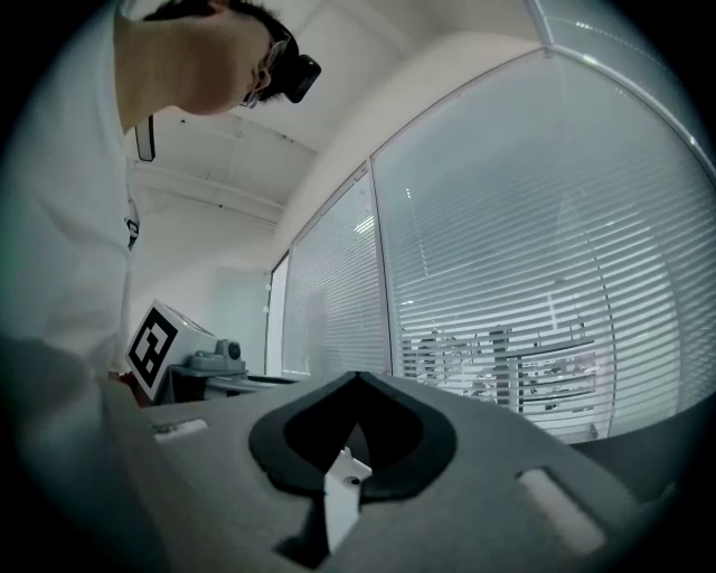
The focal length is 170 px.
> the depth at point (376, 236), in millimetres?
around 722 mm
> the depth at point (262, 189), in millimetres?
around 2089 mm
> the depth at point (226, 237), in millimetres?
around 2026 mm
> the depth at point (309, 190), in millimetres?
around 1594 mm
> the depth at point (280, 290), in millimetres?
around 1745 mm
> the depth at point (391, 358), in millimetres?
around 555 mm
